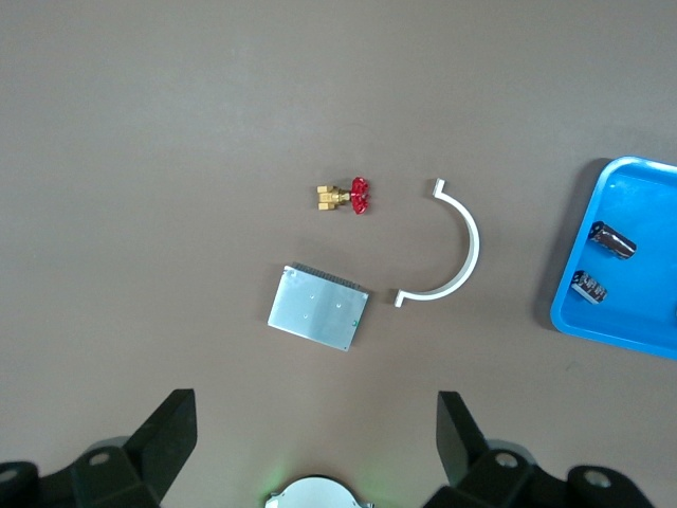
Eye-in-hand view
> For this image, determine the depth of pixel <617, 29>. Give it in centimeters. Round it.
54 centimeters
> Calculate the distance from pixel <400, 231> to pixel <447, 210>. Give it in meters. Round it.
0.08 meters
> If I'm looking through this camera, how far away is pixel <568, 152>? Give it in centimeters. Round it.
58 centimeters
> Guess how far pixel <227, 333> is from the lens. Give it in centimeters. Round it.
67 centimeters
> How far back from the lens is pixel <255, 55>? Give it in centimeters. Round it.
58 centimeters
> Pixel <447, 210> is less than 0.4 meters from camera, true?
No
